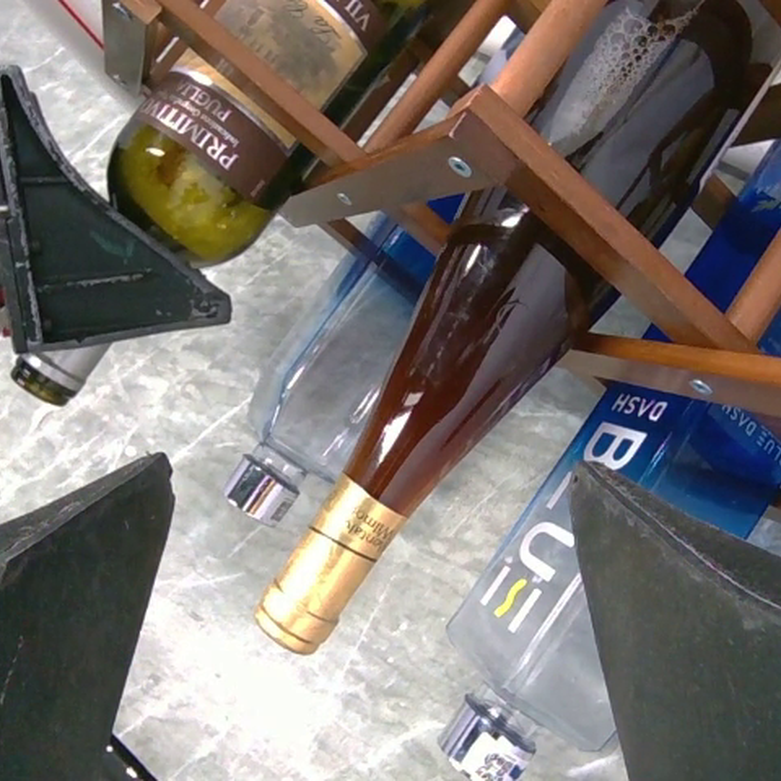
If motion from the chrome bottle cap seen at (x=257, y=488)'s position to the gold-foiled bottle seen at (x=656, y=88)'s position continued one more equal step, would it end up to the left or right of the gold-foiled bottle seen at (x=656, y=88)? right
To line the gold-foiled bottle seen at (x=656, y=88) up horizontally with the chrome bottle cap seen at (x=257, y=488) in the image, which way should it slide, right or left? left
